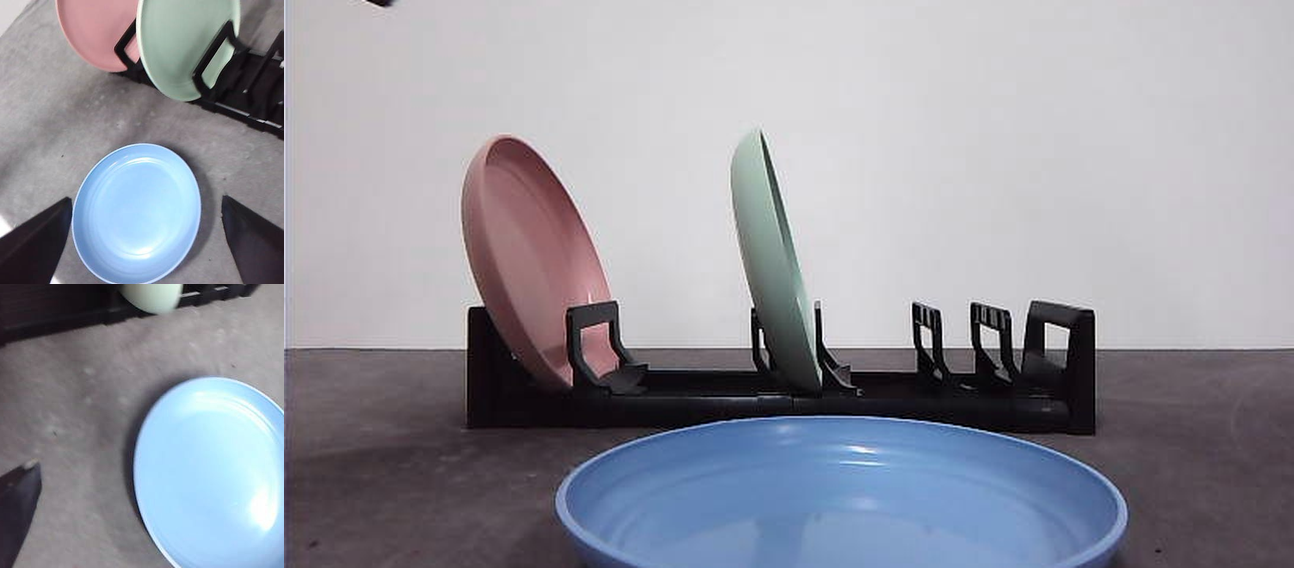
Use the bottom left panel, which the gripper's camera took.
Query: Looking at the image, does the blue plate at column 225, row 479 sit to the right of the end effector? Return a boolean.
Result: True
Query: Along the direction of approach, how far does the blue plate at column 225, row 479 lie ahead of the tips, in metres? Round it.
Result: Approx. 0.22 m.
